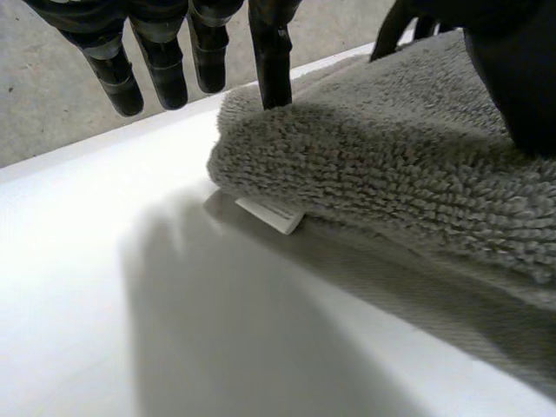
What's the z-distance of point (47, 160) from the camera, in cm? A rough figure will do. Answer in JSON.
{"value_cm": 49}

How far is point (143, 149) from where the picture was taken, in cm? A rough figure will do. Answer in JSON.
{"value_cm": 41}

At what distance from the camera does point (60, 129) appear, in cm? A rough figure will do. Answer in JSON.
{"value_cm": 54}

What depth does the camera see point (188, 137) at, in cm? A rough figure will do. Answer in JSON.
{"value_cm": 40}

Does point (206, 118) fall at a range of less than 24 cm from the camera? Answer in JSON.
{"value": false}

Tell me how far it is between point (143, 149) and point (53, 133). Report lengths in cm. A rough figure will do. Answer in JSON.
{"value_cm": 25}

